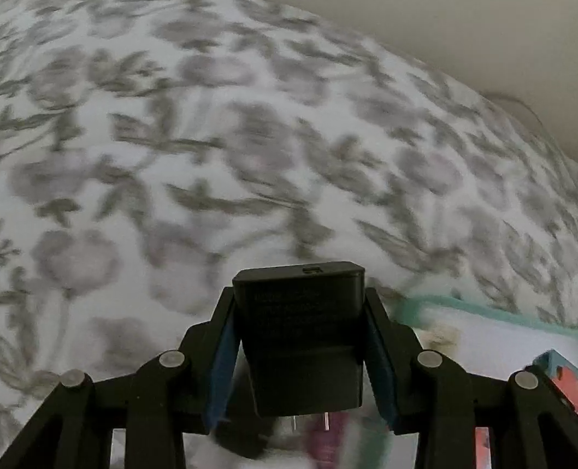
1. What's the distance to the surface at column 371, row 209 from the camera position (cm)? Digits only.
25.5
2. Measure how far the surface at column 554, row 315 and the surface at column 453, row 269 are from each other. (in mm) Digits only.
160
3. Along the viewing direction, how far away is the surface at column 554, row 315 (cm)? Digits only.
26.9
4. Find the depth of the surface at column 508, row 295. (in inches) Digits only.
10.2
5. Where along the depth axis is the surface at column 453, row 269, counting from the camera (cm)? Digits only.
25.2
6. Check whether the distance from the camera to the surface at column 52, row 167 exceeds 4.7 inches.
yes
